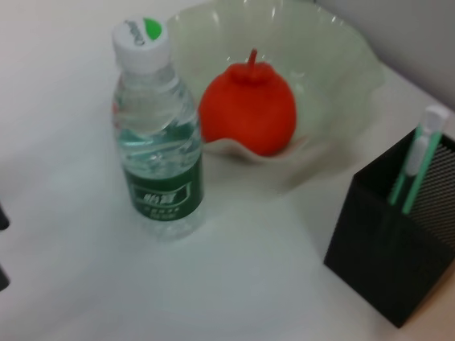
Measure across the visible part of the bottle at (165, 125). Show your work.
Physical span: about 5.5 cm
Endpoints: (115, 135), (198, 119)
Apparent span = sqrt((198 - 115)^2 + (135 - 119)^2) = 85 px
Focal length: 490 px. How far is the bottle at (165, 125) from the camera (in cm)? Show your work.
Distance = focal length * physical span / apparent span = 490 * 5.5 / 85 = 31.7 cm
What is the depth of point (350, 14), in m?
0.549
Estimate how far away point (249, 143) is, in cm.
41.1
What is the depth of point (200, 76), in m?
0.502
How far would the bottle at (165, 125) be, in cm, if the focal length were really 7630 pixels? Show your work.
Distance = focal length * physical span / apparent span = 7630 * 5.5 / 85 = 493.7 cm
